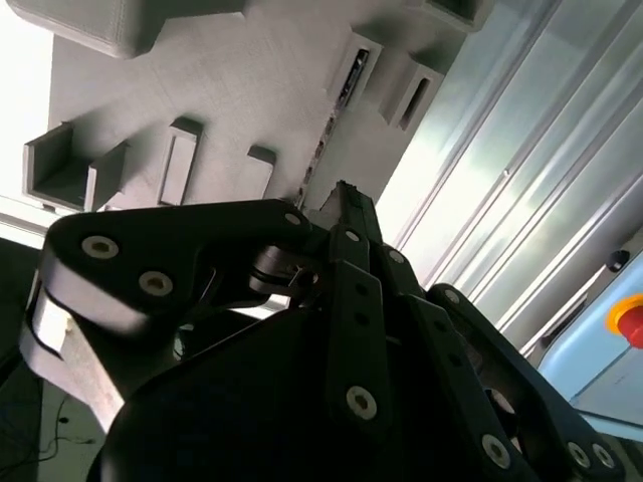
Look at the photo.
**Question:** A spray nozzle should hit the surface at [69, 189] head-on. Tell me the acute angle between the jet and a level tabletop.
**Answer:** around 6 degrees

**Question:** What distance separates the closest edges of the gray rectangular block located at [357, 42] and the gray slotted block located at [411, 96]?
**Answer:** around 19 mm

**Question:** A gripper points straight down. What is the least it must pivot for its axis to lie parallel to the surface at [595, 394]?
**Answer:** around 87 degrees

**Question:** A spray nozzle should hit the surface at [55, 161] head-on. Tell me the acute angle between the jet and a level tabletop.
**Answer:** around 3 degrees

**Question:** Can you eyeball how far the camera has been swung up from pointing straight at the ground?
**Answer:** around 32 degrees

